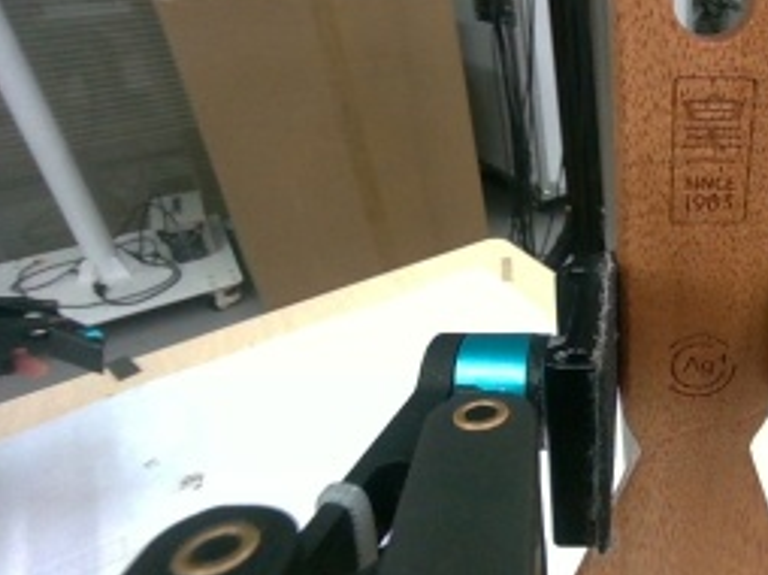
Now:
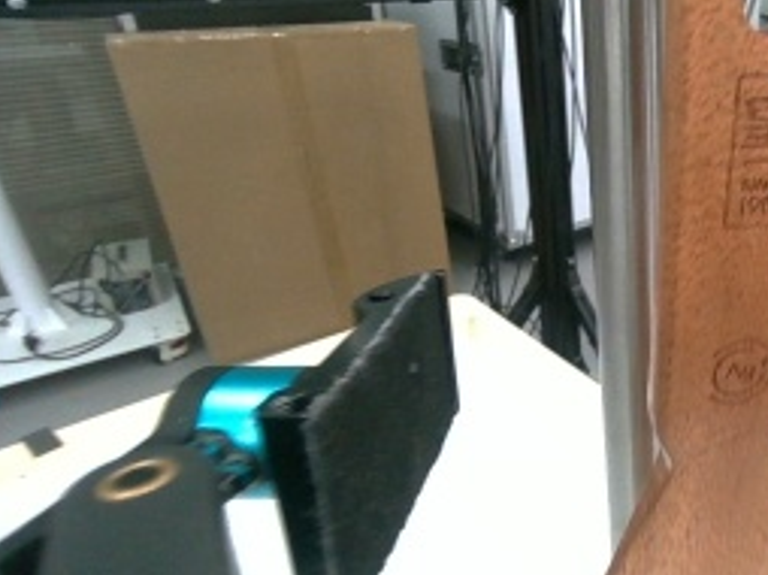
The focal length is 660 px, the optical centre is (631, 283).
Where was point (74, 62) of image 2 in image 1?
[121, 19]
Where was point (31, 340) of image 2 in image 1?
[99, 287]
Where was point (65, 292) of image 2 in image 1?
[126, 242]
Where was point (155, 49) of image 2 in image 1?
[200, 4]
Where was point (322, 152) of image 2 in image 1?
[360, 105]
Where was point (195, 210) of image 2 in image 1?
[242, 162]
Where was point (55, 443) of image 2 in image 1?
[135, 369]
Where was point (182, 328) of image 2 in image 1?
[235, 276]
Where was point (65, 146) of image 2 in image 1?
[118, 102]
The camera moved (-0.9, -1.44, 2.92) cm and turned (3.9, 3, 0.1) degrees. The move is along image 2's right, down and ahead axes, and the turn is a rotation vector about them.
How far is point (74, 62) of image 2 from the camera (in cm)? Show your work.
In image 1: (121, 19)
Lens distortion: small
Corrected for the turn = (121, 19) rotated by (-3.9, -3, -0.1) degrees = (77, 61)
Shift in x = 77 - 74 = 3 px, too small to triangulate
Depth ≈ 209.6 cm
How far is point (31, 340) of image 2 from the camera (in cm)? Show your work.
In image 1: (99, 287)
Lens distortion: small
Corrected for the turn = (99, 287) rotated by (-3.9, -3, -0.1) degrees = (38, 334)
Shift in x = 38 - 31 = 7 px, too small to triangulate
Depth ≈ 182.4 cm
